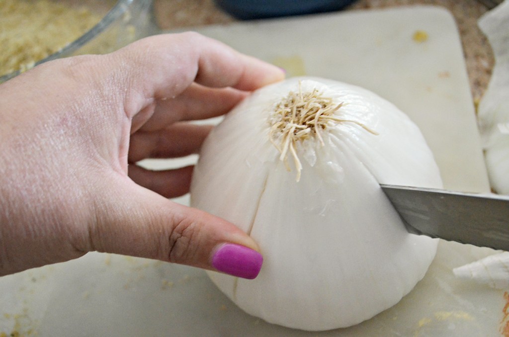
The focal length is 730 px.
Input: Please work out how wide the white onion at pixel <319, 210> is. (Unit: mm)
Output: 96
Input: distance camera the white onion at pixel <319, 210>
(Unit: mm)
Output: 270
